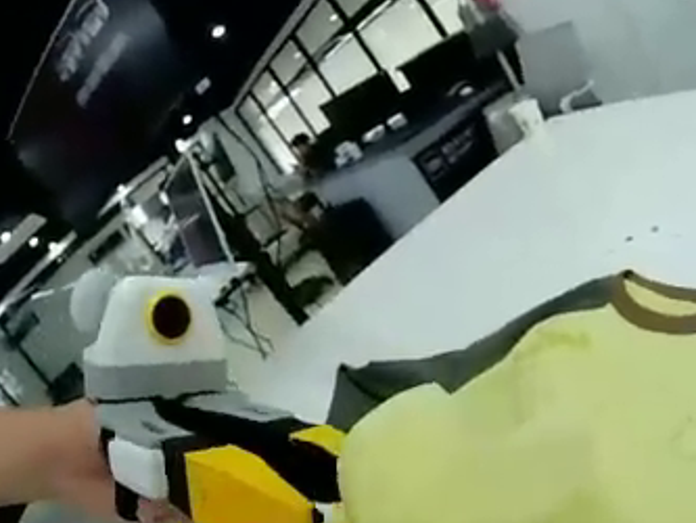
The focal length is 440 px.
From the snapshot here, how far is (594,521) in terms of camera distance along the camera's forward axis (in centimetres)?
19.4

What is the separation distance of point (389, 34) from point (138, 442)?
14.559 feet

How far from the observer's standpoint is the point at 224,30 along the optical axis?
4271 millimetres

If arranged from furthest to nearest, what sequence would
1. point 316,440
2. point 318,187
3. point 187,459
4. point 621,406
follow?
point 318,187
point 621,406
point 316,440
point 187,459

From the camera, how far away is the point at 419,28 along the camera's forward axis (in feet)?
11.86

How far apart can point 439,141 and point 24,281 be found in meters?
5.42

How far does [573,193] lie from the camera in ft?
1.93

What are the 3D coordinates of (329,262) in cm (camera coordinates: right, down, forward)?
(-13.8, 0.7, 327.6)

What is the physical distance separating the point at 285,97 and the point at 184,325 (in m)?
6.04

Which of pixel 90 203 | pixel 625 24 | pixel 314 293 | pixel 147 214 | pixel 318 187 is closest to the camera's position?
pixel 90 203

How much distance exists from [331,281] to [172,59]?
295.8cm

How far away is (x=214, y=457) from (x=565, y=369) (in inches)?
11.26

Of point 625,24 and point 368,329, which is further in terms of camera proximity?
point 625,24

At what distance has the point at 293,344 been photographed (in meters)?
0.71

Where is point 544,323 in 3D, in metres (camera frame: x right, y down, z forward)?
(0.179, 0.052, 0.372)

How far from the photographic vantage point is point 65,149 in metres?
0.81

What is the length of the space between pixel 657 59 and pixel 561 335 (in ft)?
8.15

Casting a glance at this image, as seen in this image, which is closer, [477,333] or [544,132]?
[477,333]

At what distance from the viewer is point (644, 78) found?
1911mm

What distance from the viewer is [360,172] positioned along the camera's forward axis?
2.62 m

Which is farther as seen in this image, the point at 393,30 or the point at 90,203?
the point at 393,30

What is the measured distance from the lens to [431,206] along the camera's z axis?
2360 millimetres

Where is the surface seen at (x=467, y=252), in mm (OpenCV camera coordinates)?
(173, -16, 631)
